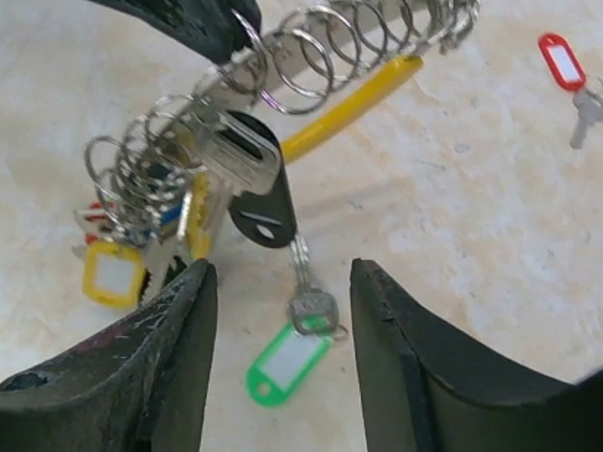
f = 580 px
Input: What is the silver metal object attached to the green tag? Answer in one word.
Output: Key
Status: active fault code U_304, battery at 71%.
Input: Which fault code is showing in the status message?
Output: The fault code is U_304.
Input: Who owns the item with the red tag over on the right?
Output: I can't tell from the photo who owns it.
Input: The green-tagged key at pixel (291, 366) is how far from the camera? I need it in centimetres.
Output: roughly 26.6 cm
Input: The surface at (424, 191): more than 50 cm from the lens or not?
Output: no
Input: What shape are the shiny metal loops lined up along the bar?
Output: They are round, like circles.
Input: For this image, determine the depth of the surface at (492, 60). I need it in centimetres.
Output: roughly 37.5 cm
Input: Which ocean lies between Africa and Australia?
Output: The Indian Ocean
